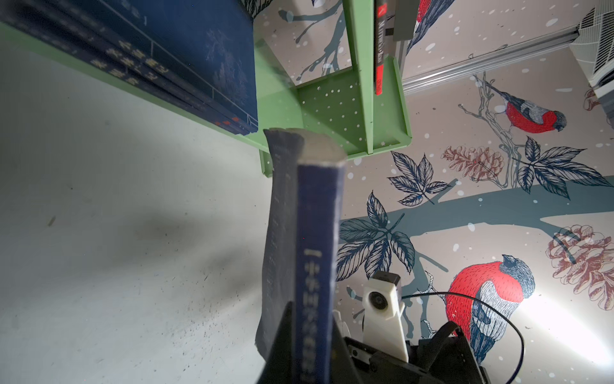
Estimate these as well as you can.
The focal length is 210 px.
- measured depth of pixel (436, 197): 73 cm
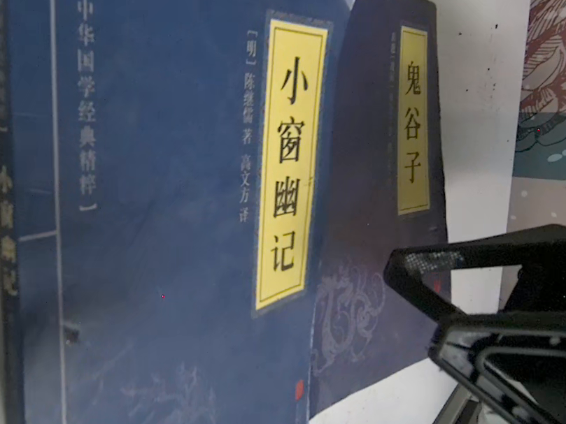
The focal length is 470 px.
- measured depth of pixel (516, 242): 23 cm
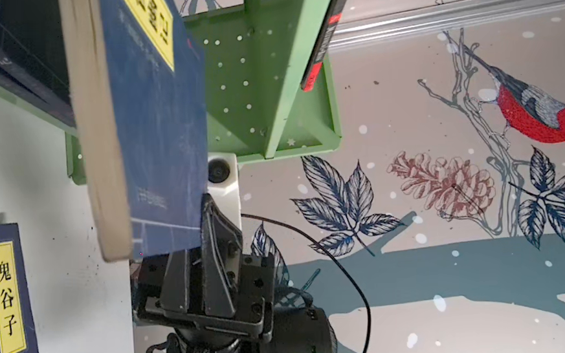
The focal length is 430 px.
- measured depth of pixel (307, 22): 19 cm
